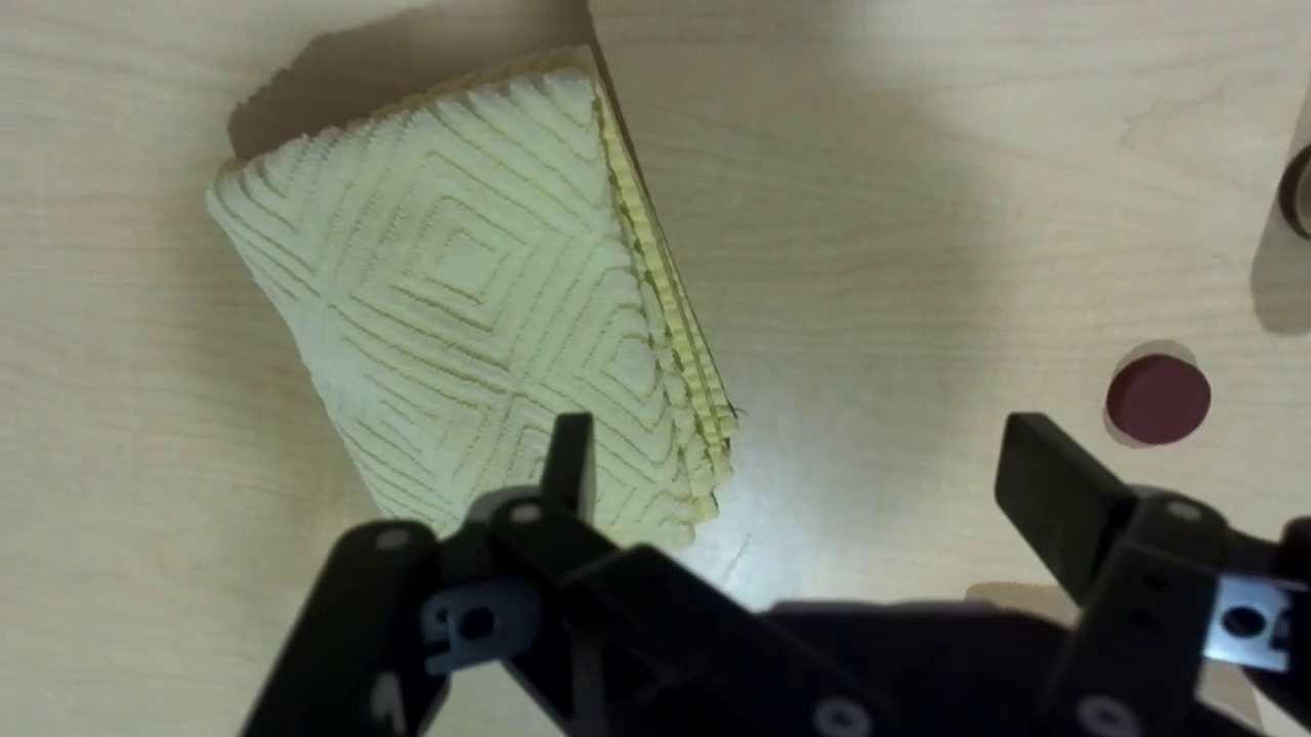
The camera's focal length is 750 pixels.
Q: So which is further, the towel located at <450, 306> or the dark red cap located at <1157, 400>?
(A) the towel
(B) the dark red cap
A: B
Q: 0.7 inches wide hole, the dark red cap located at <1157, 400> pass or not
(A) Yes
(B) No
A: B
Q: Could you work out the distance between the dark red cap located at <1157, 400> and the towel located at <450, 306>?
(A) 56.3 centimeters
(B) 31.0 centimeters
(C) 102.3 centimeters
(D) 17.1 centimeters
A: B
